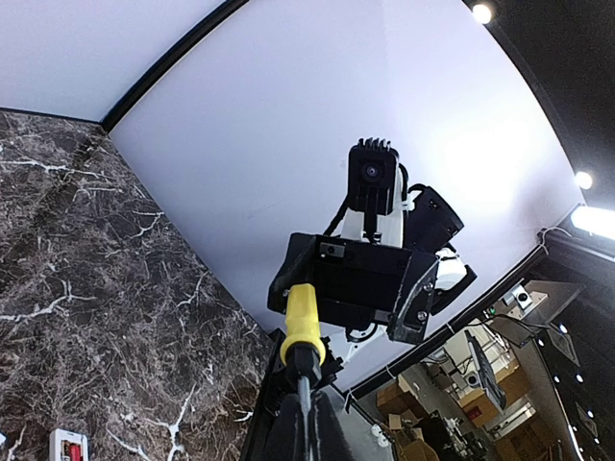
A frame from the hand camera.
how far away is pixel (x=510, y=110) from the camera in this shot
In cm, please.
approximately 68.9 cm

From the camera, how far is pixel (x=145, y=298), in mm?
approximately 491 mm

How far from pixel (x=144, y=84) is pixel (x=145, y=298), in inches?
approximately 22.7 in

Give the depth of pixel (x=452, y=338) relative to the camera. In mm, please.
approximately 804 mm

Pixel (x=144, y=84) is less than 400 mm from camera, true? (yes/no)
no

